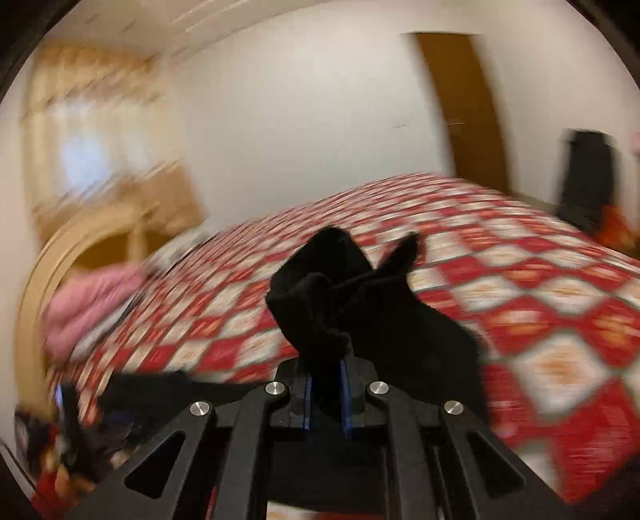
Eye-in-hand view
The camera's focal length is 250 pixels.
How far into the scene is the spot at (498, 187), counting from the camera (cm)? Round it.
207 cm
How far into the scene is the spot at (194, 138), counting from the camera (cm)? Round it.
194 cm
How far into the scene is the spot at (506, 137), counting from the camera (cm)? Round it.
180 cm
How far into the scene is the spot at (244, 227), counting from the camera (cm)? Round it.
148 cm
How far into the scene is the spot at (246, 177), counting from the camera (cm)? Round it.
216 cm
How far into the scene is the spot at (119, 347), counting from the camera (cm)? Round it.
52 cm
